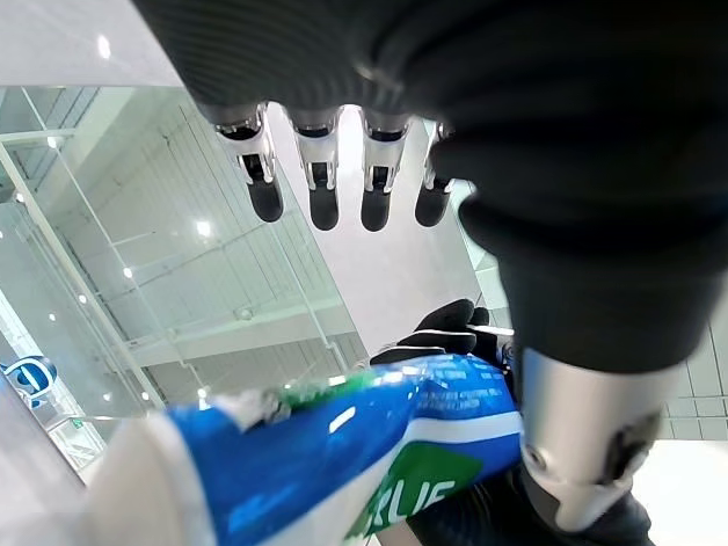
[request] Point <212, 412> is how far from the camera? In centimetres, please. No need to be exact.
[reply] about 9 centimetres
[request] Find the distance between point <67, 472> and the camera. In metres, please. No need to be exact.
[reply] about 0.42 metres
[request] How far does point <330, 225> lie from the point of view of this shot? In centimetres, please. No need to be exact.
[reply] about 18 centimetres
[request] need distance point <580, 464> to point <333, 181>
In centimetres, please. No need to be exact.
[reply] about 15 centimetres
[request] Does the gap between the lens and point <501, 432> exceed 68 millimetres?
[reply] yes
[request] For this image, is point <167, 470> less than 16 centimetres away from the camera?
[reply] yes
